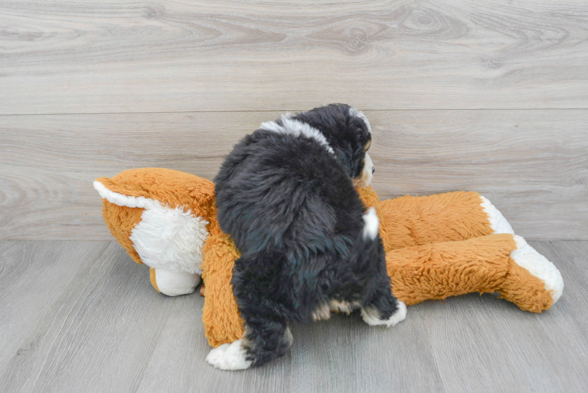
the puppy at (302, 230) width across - 19.4 centimeters
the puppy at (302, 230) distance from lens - 58.9 centimeters
